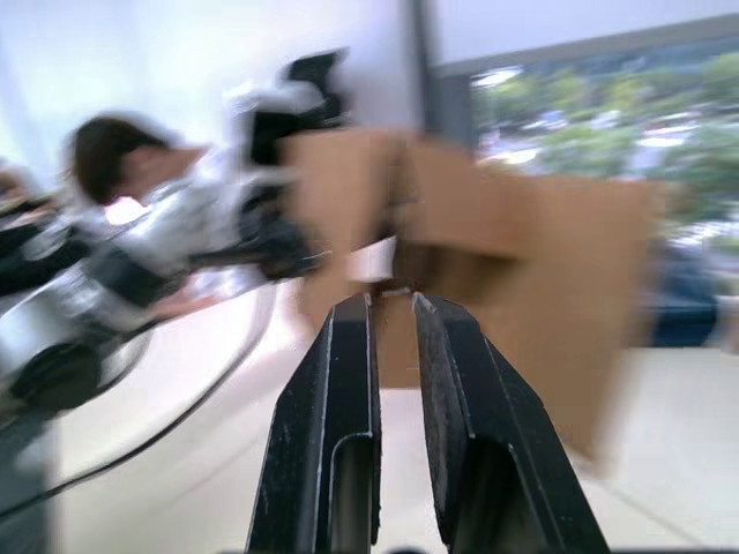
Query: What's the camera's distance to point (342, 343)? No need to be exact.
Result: 3 inches
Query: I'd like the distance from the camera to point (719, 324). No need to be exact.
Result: 17 inches
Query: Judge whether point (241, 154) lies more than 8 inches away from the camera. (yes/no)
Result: yes
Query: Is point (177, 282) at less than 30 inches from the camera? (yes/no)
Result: yes
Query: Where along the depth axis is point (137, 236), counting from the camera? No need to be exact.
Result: 12 inches
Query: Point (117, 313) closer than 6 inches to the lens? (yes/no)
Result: no
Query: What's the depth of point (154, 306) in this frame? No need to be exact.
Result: 13 inches
